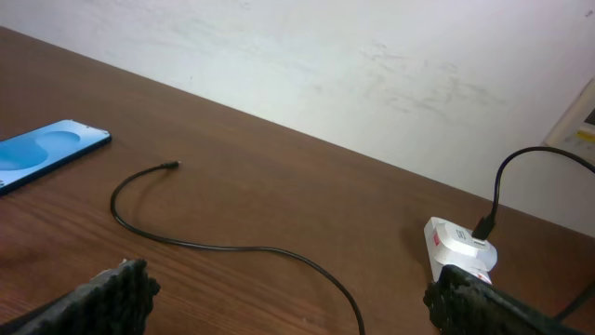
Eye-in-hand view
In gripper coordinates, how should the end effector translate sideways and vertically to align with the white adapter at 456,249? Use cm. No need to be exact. 18 centimetres right and 16 centimetres down
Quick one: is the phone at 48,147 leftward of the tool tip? yes
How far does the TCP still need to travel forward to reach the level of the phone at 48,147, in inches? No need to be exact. 11 inches
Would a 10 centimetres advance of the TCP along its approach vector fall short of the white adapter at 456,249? yes
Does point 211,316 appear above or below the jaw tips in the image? below
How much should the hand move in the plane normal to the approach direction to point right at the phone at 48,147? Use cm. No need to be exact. 30 centimetres left and 6 centimetres down
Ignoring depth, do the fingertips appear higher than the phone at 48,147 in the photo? no
